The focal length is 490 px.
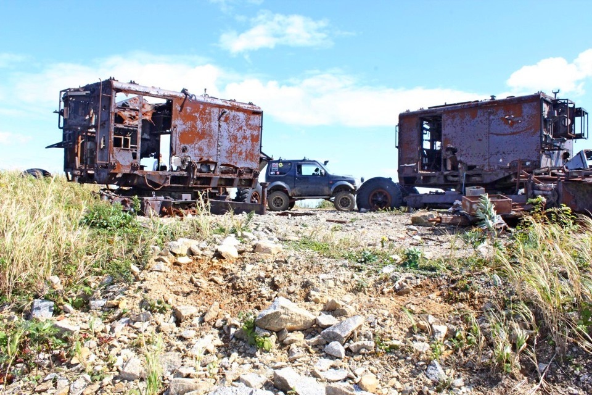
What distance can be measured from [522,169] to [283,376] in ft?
34.1

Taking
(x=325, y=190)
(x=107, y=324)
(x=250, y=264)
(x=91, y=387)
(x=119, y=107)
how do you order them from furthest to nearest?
(x=325, y=190) > (x=119, y=107) > (x=250, y=264) > (x=107, y=324) > (x=91, y=387)

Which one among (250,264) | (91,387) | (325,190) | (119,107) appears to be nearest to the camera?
(91,387)

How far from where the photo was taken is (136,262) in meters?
5.00

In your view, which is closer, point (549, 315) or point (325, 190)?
point (549, 315)

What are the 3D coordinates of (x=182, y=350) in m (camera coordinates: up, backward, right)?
(-1.13, -3.61, -0.84)

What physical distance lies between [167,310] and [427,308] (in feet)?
6.95

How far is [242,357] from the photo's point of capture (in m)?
3.50

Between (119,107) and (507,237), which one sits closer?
(507,237)

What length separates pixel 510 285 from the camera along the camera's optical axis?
404cm

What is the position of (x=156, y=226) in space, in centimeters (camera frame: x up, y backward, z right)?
(-34, -582, -166)

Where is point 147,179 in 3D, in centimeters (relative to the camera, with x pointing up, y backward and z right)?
(38, -1059, -323)

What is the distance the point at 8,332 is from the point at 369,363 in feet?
9.33

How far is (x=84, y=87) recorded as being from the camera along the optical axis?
34.4ft

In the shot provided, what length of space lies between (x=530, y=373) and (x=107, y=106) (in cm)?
924

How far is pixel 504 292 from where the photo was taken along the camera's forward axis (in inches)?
155

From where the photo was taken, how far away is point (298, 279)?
4.42m

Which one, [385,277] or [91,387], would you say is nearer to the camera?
[91,387]

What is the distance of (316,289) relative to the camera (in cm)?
421

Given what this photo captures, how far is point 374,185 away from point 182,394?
10801mm

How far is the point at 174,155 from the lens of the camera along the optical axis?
11047 mm

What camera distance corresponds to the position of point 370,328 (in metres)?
3.64

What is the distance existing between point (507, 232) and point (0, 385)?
6491 millimetres
